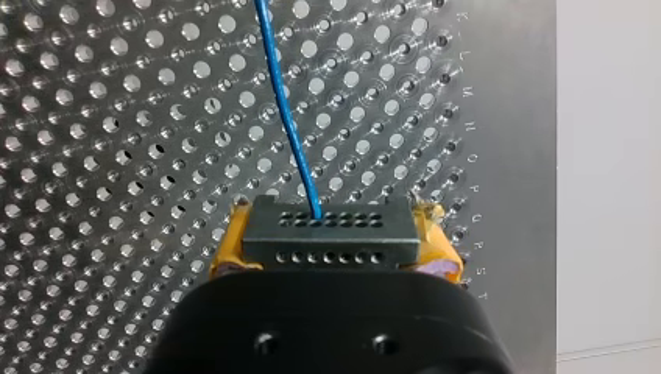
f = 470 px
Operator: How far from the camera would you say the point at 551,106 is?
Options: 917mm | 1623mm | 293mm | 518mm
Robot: 293mm
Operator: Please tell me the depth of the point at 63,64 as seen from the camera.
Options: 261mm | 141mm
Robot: 261mm
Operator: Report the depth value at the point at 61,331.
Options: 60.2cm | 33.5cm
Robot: 33.5cm
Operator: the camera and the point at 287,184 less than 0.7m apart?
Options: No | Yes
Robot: Yes
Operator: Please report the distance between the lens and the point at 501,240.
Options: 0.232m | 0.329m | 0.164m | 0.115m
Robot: 0.329m
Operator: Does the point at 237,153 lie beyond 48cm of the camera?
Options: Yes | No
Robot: No
